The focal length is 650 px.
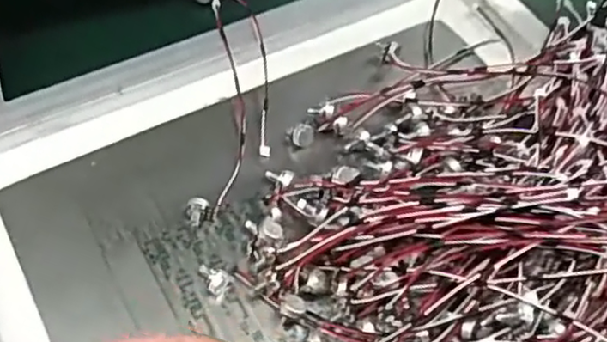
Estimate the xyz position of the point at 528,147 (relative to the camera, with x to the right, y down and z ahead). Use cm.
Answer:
(15.9, -1.6, 48.2)

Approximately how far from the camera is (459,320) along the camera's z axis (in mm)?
406

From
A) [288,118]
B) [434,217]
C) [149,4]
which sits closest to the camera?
[434,217]

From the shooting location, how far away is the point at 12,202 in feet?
1.48

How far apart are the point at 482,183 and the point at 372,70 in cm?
16.3

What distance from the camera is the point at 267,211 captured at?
452mm

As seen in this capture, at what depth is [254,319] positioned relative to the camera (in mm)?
422

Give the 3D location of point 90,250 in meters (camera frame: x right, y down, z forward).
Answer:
(-0.147, 0.055, 0.436)

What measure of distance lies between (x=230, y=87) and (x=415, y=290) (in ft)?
0.71

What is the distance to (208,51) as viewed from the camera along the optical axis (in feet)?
1.71

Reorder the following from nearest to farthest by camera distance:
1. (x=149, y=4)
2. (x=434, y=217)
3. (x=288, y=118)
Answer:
1. (x=434, y=217)
2. (x=288, y=118)
3. (x=149, y=4)

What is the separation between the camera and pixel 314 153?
20.38 inches

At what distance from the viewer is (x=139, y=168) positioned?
485mm

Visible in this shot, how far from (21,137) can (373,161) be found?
0.26 m

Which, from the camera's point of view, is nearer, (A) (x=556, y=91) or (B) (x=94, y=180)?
(B) (x=94, y=180)

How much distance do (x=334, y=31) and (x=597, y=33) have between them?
0.21 meters

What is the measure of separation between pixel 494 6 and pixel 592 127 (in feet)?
0.49

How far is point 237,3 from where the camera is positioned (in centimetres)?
56.2

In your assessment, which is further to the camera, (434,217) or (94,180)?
(94,180)

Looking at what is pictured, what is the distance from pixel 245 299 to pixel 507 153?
0.22 m

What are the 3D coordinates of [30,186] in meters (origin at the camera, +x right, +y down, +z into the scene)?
(-0.199, 0.011, 0.461)

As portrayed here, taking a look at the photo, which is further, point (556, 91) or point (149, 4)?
point (149, 4)

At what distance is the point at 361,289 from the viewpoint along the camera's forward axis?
1.372 ft
